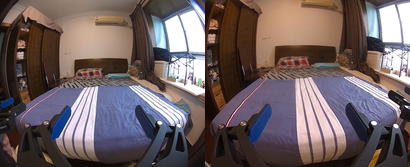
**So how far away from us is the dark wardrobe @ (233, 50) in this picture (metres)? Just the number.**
1.134

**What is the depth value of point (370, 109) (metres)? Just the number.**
0.460

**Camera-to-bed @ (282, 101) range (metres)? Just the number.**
0.598

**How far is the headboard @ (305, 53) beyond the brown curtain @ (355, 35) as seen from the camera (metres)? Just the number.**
0.599

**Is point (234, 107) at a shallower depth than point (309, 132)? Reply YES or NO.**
NO

